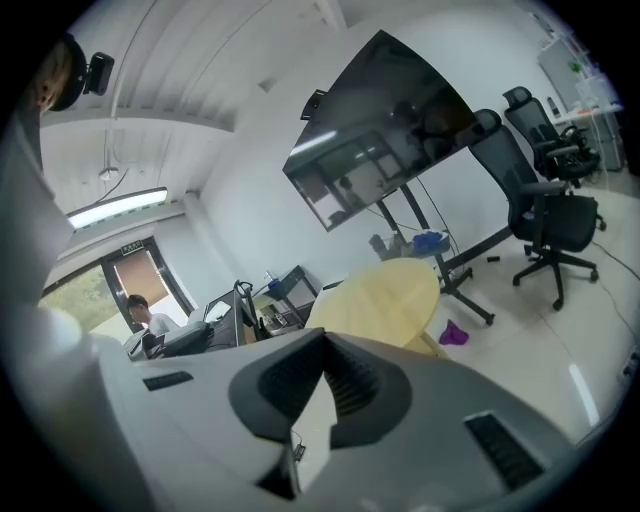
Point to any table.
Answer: column 385, row 295
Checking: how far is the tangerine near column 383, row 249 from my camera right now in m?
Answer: not visible
